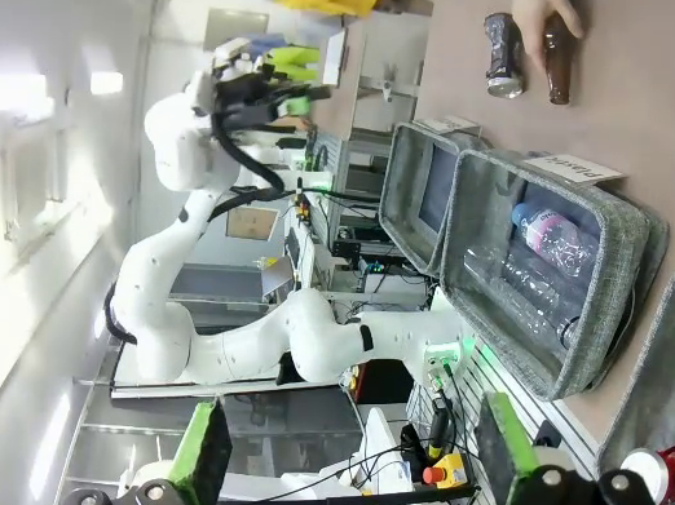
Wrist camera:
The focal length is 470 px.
Measured from the camera, the surface at column 21, row 419 is 7.5 feet away.
The camera depth at the surface at column 69, row 327 is 10.6 feet.
From the viewpoint of this photo, the surface at column 305, row 185 is 8.1 feet away.
From where the picture was taken, the surface at column 354, row 267 is about 8.6 feet away.
